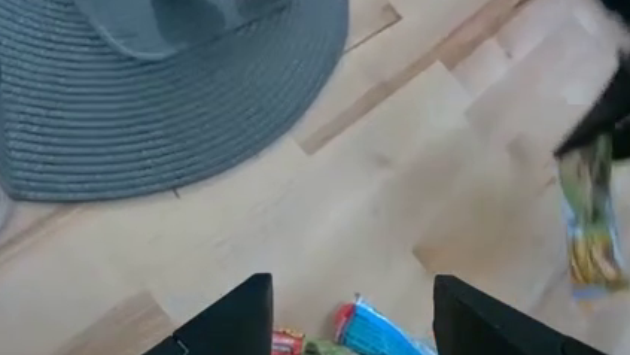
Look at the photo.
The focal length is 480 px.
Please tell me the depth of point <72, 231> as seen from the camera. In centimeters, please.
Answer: Estimated at 24 cm.
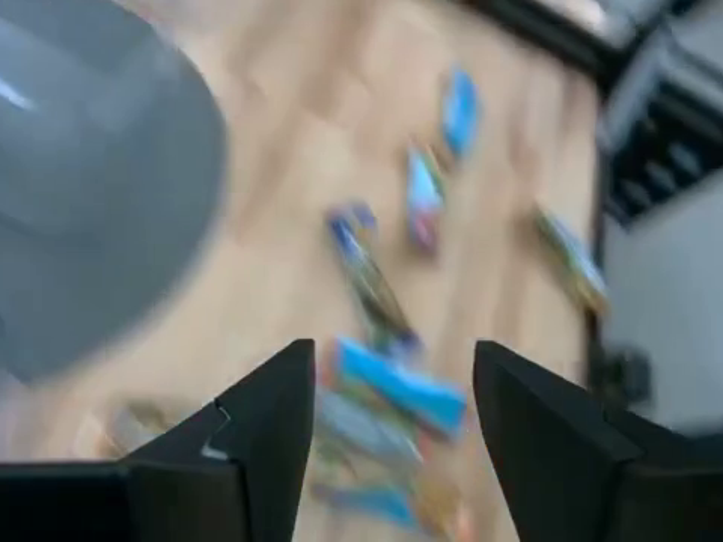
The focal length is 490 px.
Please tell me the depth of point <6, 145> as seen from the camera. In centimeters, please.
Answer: Estimated at 34 cm.
